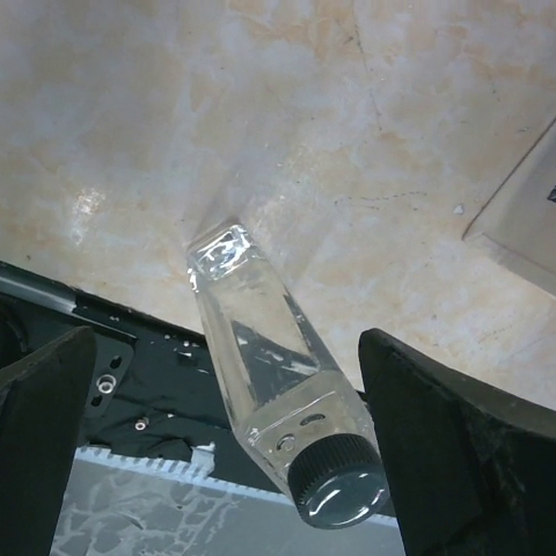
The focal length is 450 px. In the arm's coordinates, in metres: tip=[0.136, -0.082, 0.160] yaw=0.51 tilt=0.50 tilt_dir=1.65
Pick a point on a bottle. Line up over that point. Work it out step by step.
Bottle: at (300, 419)
Going straight down, the gripper lands at: (176, 213)
Gap right in the image ≈ 0.024 m
Gap up in the image ≈ -0.034 m
Image right, in the arm's axes = (cos(yaw), sin(yaw)) = (cos(0.51), sin(0.51)) = (0.873, 0.488)
Image up, in the arm's axes = (-sin(yaw), cos(yaw)) = (-0.488, 0.873)
Move = gap right × image right + gap up × image up = 0.024 × (0.873, 0.488) + (-0.034) × (-0.488, 0.873) = (0.038, -0.018) m
Goal = tip + move = (0.136, -0.082) + (0.038, -0.018) = (0.174, -0.100) m
Distance to move = √(0.038² + (-0.018)²) = 0.042 m
Lined up before moving (within 0.02 m)? 0.042 ≥ 0.02, so no
